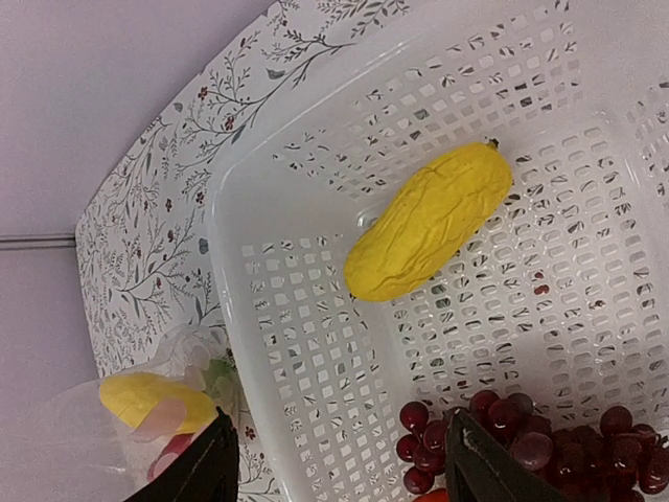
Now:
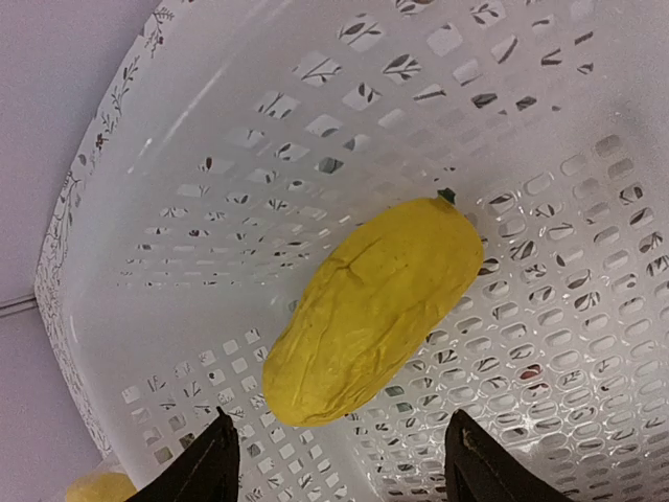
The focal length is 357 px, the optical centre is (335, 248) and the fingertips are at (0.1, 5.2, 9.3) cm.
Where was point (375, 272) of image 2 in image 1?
[452, 171]
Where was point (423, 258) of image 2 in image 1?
[481, 164]
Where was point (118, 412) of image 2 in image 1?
[236, 262]
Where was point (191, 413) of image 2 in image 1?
[286, 278]
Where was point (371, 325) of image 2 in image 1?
[446, 201]
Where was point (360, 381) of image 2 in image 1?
[430, 246]
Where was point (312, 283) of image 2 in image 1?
[407, 182]
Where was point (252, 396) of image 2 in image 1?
[331, 281]
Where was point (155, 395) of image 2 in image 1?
[263, 256]
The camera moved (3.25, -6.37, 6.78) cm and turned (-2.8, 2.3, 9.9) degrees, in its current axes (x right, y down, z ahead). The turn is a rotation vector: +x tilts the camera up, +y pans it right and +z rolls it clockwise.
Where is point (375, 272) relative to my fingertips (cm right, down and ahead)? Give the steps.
In image 1: (452, 171)
Lens distortion: small
Corrected for the turn = (452, 171) rotated by (2.8, -2.3, -9.9) degrees = (421, 136)
Disparity in y = 136 - 272 = -136 px
Pixels from centre = 136 - 248 = -112 px
Depth = (focal length × move down - pixels from centre × move ahead) / disparity = (357 × (-6.37) - (-112) × 6.78) / (-136) = (-2274.09 - (-759.36)) / (-136) = -1514.73 / (-136) = 11.1 cm
Right of the camera = (x - centre x) × depth / focal length = (375 - 335) × 11.1 / 357 = 1.2 cm
Down from the camera = (y - centre y) × depth / focal length = (272 - 248) × 11.1 / 357 = 0.7 cm
From the fingertips = (right, down, depth) - fingertips = (1.2, 0.7, 11.1) - (0.1, 5.2, 9.3) = (1.1, -4.5, 1.8) cm
Between the fingers? no
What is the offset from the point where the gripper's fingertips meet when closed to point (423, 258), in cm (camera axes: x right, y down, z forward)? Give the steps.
In image 1: (481, 164)
Lens distortion: too large to triangulate
Depth ≈ 9.9 cm
Right of the camera = (x - centre x) × depth / focal length = (423 - 335) × 9.9 / 357 = 2.4 cm
Down from the camera = (y - centre y) × depth / focal length = (258 - 248) × 9.9 / 357 = 0.3 cm
From the fingertips = (right, down, depth) - fingertips = (2.4, 0.3, 9.9) - (0.1, 5.2, 9.3) = (2.3, -4.9, 0.6) cm
Between the fingers? no
